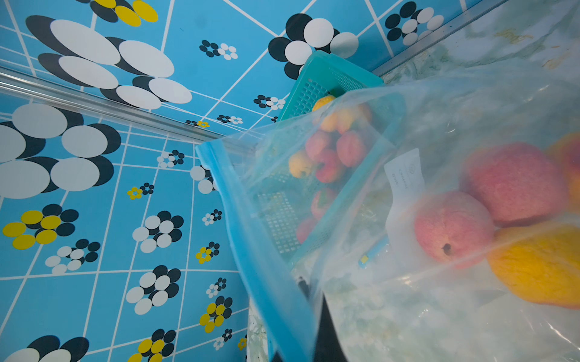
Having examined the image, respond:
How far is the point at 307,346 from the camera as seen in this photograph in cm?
6.1

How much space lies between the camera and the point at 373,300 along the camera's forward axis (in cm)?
33.6

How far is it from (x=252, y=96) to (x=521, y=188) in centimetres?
52.2

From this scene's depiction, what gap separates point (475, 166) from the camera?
239 millimetres

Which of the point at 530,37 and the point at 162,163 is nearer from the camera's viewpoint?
the point at 530,37

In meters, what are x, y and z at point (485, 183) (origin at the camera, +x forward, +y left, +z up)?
(0.223, -0.202, -0.006)

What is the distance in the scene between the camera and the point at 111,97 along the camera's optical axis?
20.00 inches

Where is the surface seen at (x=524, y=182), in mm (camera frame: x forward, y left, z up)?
(198, -219, -5)

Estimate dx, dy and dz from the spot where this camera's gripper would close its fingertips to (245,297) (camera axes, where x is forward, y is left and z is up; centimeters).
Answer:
(61.1, 19.5, -34.1)

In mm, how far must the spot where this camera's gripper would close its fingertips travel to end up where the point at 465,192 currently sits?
242

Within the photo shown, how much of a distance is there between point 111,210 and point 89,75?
0.972ft

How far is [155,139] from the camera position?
60.4 cm

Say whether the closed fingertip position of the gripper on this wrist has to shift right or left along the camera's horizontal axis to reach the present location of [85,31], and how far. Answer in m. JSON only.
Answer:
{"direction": "left", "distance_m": 0.378}

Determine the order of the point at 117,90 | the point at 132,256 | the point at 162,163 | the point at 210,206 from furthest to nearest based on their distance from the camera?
the point at 210,206
the point at 162,163
the point at 132,256
the point at 117,90

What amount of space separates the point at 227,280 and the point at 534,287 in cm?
71.1

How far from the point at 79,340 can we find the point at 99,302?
68 mm

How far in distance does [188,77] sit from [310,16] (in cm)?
29.5

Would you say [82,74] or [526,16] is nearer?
[526,16]

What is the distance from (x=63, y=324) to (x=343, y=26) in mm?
804

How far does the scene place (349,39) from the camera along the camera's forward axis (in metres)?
0.389

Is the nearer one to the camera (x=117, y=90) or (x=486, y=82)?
(x=486, y=82)

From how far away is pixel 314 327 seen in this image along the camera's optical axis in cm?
6.8

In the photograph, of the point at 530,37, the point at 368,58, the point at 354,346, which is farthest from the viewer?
the point at 368,58

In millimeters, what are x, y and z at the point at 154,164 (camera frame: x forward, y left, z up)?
(593, 432, 36)

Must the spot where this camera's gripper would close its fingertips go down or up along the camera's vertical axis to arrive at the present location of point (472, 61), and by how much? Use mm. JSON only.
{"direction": "up", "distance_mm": 215}

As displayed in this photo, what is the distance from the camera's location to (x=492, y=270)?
236mm

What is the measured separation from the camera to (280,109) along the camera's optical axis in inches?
23.08
